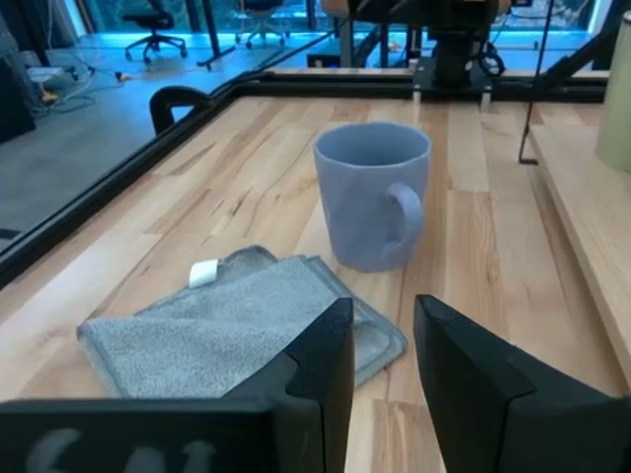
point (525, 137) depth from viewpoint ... 538 mm
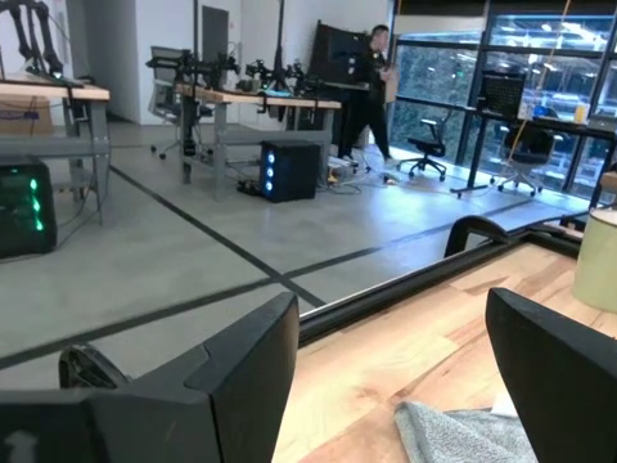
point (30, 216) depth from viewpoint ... 2408 mm
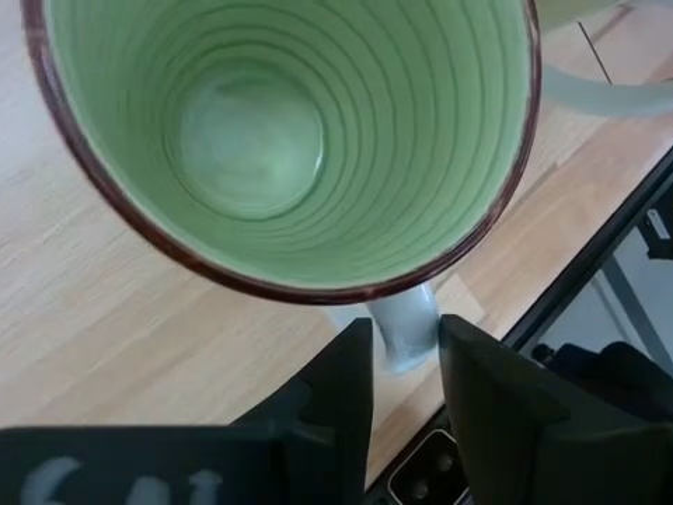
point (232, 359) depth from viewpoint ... 179 mm
